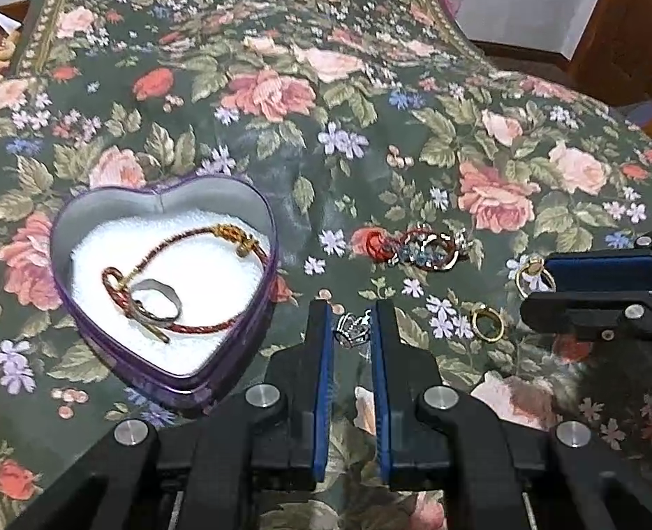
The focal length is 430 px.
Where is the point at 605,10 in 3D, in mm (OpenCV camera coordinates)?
(1414, -1247, 1539)

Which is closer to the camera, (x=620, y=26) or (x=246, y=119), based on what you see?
(x=246, y=119)

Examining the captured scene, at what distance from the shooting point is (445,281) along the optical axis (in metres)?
0.225

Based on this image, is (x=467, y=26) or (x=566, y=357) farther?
(x=467, y=26)

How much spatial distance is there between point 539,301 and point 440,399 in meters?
0.095

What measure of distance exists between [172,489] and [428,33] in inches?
29.97

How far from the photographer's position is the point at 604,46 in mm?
1626

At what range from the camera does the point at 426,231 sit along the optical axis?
0.241 metres

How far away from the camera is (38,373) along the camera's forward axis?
148mm

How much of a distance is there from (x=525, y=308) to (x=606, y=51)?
2240mm

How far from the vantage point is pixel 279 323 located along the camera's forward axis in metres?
0.190

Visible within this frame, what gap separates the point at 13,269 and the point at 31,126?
0.383 feet

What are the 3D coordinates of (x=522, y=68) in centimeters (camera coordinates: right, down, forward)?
(100.2, -98.1, 185.6)

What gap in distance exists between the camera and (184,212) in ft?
0.636

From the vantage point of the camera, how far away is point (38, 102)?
0.767 feet

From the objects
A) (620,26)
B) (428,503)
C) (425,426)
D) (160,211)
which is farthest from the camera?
(620,26)

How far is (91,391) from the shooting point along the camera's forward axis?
15.2 cm

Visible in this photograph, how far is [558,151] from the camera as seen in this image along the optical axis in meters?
0.266

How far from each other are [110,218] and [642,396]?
0.884ft

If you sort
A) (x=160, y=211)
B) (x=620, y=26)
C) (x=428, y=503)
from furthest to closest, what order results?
(x=620, y=26) → (x=160, y=211) → (x=428, y=503)

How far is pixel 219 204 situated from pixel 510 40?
220.3 centimetres

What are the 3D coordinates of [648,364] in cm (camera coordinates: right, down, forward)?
(9.6, 3.4, 10.1)

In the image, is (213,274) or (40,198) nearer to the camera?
(213,274)
